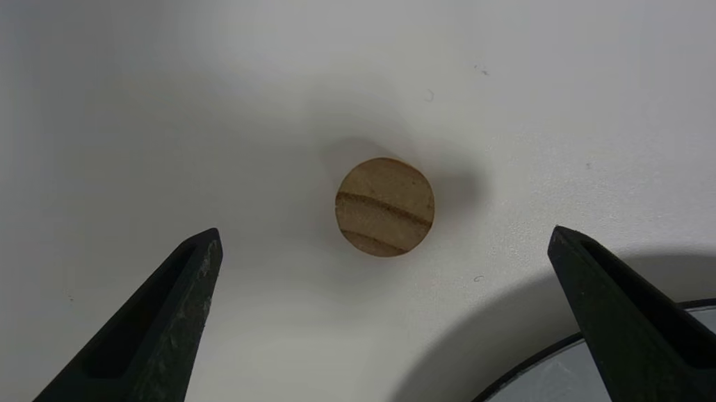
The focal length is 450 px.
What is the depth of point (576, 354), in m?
0.151
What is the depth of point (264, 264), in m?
0.178
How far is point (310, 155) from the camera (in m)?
0.167
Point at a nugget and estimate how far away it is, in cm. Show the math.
Location: (384, 207)
Edge pixels: (340, 185), (430, 230)
Size in pixels = √((430 − 340)² + (230 − 185)²) = 101 px
Actual size ≈ 3.4 cm
Depth = focal length × actual size ÷ size in pixels = 450 × 3.4 ÷ 101 = 15.1 cm
